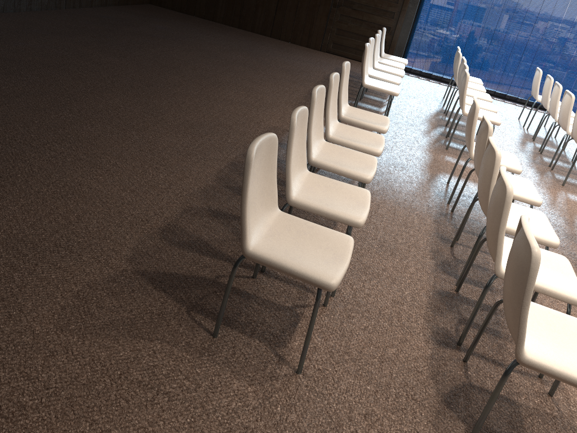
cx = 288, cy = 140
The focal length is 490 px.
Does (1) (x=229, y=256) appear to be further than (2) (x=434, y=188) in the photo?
No

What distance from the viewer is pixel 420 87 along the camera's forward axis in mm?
8756

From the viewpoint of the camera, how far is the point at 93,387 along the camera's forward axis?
1.88 meters

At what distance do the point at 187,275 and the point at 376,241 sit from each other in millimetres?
1378

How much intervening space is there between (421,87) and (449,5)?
175 cm

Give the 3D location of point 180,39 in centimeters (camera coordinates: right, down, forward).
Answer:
(-175, -162, 797)

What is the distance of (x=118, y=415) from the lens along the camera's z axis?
1.80 metres

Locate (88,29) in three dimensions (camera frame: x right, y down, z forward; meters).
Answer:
(-2.92, -1.61, 7.21)

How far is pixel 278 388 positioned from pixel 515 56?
8695 millimetres

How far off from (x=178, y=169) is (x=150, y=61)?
3.08 m

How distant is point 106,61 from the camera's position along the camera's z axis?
5.91 m

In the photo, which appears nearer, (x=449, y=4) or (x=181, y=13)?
(x=449, y=4)

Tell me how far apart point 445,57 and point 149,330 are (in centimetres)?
855

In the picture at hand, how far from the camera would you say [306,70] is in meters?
7.98

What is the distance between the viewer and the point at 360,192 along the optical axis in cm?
293

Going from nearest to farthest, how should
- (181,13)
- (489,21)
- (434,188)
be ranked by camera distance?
(434,188) < (489,21) < (181,13)

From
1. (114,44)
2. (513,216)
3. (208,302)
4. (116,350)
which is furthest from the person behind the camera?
(114,44)

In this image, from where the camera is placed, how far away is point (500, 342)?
2681mm

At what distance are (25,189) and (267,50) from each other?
244 inches

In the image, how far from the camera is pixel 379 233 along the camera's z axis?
3.50 m

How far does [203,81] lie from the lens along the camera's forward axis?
238 inches

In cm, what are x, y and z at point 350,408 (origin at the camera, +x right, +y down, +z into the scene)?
(26, 112, 206)

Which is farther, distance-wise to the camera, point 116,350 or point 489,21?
point 489,21
